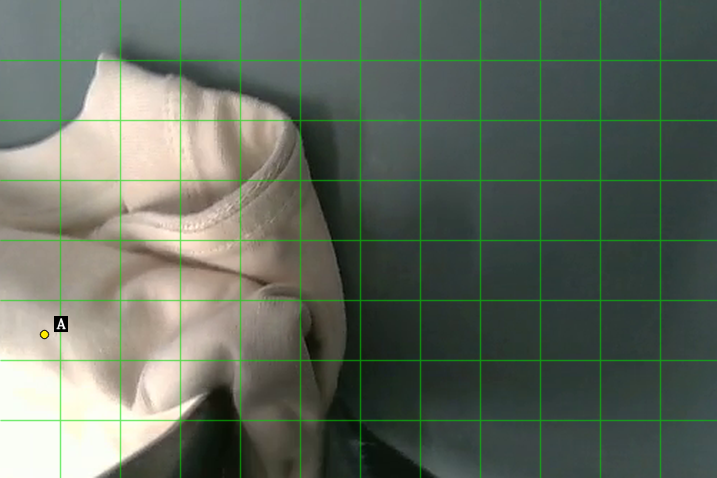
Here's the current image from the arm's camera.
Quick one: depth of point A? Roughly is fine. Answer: That's 16cm.
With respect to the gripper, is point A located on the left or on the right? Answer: Left!
